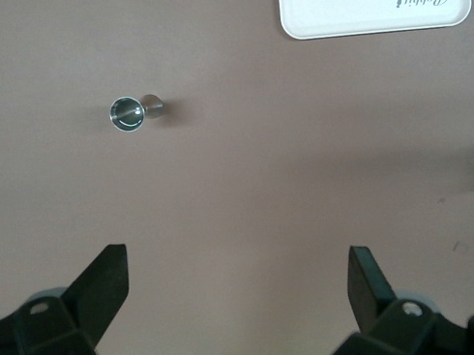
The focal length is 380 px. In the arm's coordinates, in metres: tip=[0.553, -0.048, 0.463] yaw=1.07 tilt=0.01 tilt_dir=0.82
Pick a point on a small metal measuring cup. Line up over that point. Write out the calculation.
Small metal measuring cup: pixel (129, 113)
Spot straight below the gripper: (252, 138)
Offset right in the picture ≈ -0.167 m
Offset up in the picture ≈ 0.051 m
Picture right, in the arm's axes = (cos(yaw), sin(yaw)) = (cos(1.07), sin(1.07)) = (0.480, 0.877)
Picture up, in the arm's axes = (-sin(yaw), cos(yaw)) = (-0.877, 0.480)
Move = offset right × picture right + offset up × picture up = -0.167 × (0.480, 0.877) + 0.051 × (-0.877, 0.480) = (-0.125, -0.122) m
Target = tip + move = (0.553, -0.048) + (-0.125, -0.122) = (0.428, -0.170) m
Length of the move = √((-0.125)² + (-0.122)²) = 0.175 m
Lined up before moving (within 0.02 m)? 0.175 ≥ 0.02, so no
